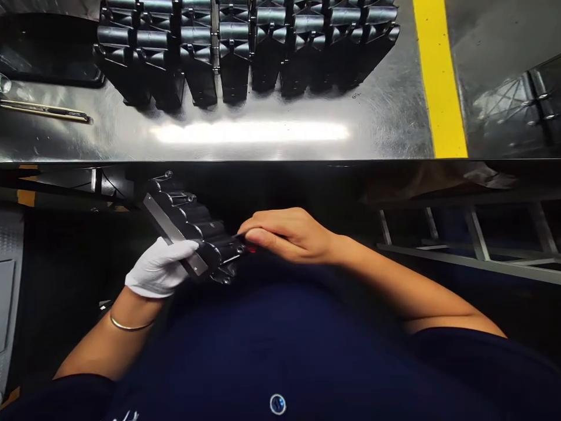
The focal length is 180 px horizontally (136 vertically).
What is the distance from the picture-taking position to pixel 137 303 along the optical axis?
0.657 feet

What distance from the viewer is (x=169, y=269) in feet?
0.654

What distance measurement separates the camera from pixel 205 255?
0.563 ft

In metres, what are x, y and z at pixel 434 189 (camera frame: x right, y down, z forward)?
(0.508, -0.099, 0.769)

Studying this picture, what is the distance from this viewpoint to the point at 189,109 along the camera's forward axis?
260 millimetres

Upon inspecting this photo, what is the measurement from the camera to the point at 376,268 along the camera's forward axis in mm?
245

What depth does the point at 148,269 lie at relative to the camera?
0.172 meters

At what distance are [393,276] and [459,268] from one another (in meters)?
1.093

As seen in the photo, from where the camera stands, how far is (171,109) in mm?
252

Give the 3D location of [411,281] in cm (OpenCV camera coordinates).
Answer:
(15.0, 11.2, 26.4)

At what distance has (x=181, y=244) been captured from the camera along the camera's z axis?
0.177 meters

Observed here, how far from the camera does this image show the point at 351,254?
22.4 cm

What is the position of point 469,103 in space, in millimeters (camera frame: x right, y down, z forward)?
(282, -221, 356)
